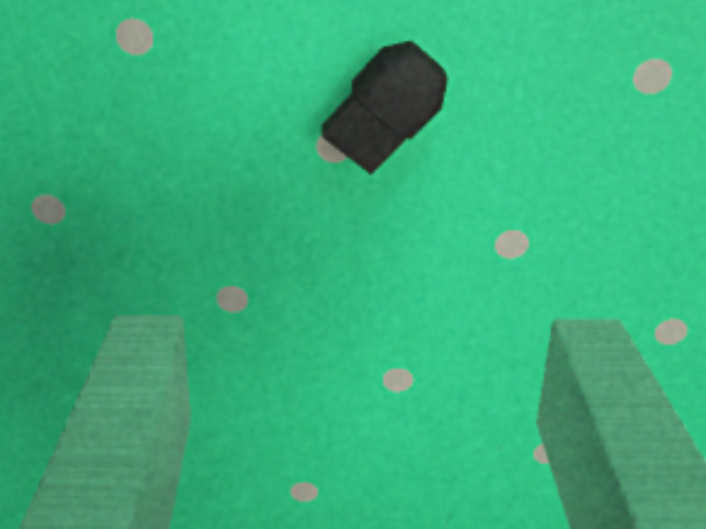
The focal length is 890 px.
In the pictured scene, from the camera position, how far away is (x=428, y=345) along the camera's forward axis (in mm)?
276

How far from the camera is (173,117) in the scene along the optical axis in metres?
0.234

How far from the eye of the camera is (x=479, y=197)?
0.248m

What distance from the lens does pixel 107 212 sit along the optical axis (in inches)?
9.83

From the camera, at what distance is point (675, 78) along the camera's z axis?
229mm

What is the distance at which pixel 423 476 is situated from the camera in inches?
12.07

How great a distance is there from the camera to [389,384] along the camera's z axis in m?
0.284

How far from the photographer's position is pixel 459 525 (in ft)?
1.048
